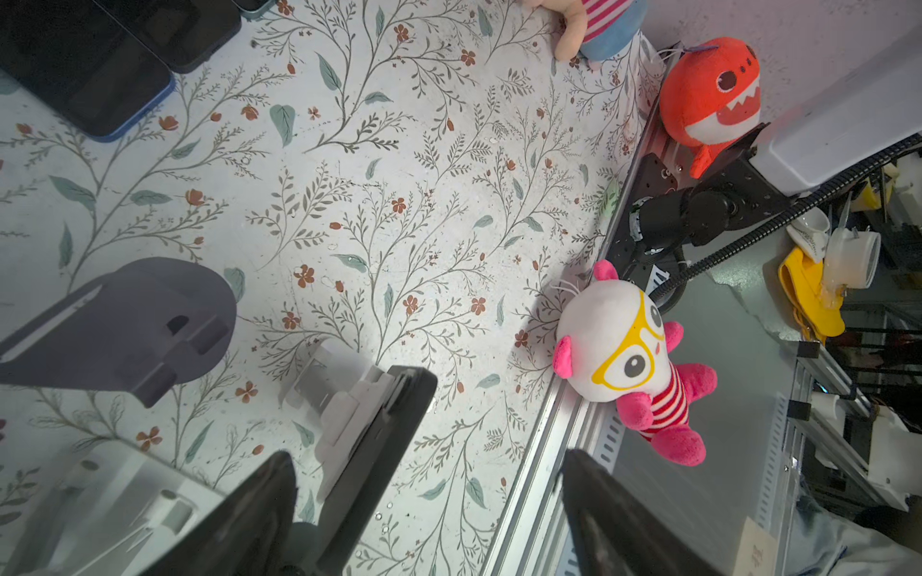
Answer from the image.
up or down in the cam view to aim at the phone @ (72, 56) -> Up
I need to center on the phone @ (72, 56). Shift left or right? -> Left
Would a 8 cm advance of the TCP along its approach vector fall short of the phone @ (72, 56)? (Y/N) -> Y
find the forward offset of the striped shirt @ (670, 402) from the fingertips along the gripper's pointing direction -> About 18.2 cm
What's the along-axis gap between the gripper tips and the plush doll @ (616, 341)? -> About 18.8 cm
Is the striped shirt @ (670, 402) on the left or right of the gripper as seen in the photo? -> Right
How much lateral travel brings the tool tip in line with the plush doll @ (616, 341)? -> Right by 17.6 cm
